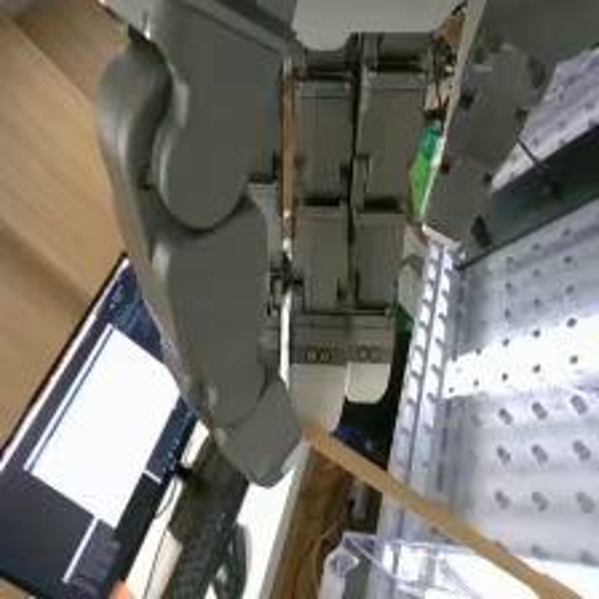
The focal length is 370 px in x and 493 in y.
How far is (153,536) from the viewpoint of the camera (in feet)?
3.22

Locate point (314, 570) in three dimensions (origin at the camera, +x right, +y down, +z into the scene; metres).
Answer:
(0.042, 0.813, 1.439)

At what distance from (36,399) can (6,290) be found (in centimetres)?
187.9

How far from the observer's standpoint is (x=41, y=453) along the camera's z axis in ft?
2.50

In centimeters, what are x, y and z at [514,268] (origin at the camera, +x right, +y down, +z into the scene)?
(19.9, -2.1, 34.3)

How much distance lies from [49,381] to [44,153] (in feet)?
6.69

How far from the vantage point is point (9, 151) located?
222.2 centimetres

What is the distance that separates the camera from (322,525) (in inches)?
60.45

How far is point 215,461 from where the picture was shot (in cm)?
86.5

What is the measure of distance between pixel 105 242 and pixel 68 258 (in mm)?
228

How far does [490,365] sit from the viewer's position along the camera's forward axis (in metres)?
0.32

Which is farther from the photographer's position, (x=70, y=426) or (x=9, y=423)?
(x=9, y=423)

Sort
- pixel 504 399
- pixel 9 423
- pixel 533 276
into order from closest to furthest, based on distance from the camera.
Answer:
pixel 504 399, pixel 533 276, pixel 9 423

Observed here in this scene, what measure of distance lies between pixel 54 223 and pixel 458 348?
2.56 meters

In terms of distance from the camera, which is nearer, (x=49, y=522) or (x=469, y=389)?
(x=469, y=389)

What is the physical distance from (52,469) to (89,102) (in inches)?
94.35

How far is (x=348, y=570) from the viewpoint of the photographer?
271 mm

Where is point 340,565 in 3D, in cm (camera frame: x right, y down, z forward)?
(2.8, 14.9, 26.9)

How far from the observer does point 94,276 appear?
7.540 feet

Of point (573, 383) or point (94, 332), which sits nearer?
point (573, 383)

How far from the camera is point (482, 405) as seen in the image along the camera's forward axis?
0.30 metres

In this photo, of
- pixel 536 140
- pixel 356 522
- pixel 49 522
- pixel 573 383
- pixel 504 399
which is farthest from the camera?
pixel 356 522

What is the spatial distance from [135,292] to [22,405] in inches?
69.38
